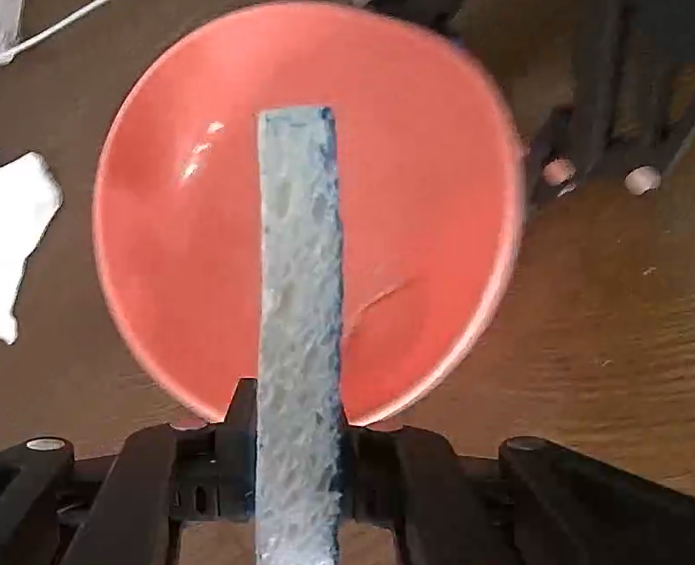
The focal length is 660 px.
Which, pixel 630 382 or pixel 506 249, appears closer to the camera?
pixel 506 249

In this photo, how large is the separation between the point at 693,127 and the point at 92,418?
30.7cm

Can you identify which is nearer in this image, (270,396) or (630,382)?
(270,396)

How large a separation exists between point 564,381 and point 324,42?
0.468 feet

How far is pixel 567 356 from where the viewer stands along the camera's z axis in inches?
8.91

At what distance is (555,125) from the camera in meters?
0.187

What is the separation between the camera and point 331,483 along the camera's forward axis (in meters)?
0.098

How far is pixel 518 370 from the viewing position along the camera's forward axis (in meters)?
0.234

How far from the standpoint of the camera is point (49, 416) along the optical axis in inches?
13.55

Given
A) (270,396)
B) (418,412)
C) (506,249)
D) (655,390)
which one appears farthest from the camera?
(418,412)

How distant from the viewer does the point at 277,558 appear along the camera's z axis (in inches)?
3.85

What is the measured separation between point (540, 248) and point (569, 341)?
0.114 ft

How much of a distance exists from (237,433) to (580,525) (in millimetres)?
54

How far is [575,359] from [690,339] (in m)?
0.043

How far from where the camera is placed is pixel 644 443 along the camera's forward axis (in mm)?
214

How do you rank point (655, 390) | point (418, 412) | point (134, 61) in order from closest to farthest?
point (655, 390) → point (418, 412) → point (134, 61)

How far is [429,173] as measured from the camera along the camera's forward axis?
7.73 inches

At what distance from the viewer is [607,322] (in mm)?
220

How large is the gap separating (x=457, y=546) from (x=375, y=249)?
15.2cm

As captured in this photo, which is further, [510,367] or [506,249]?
[510,367]

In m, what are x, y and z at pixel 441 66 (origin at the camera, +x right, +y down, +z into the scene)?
(0.027, -0.060, 0.178)

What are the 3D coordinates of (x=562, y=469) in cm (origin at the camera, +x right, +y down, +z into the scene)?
(3.2, 2.8, 9.2)

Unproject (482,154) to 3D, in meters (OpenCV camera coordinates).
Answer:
(0.037, -0.035, 0.176)
